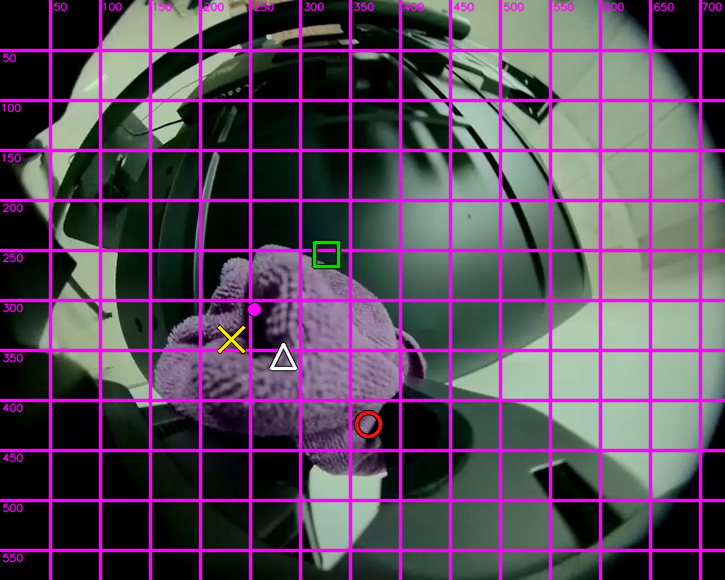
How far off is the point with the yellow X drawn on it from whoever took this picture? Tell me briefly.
Maybe 46 millimeters.
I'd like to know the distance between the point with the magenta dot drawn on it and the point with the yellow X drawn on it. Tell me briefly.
Roughly 12 millimeters.
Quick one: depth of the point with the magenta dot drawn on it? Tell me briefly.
49 millimeters, roughly.
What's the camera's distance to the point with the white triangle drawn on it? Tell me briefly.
Estimated at 43 millimeters.
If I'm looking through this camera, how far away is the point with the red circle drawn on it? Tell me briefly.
It's roughly 55 millimeters from the lens.
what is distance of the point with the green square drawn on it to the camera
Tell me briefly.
336 millimeters.
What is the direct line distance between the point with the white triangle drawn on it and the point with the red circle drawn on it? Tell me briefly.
Close to 43 millimeters.
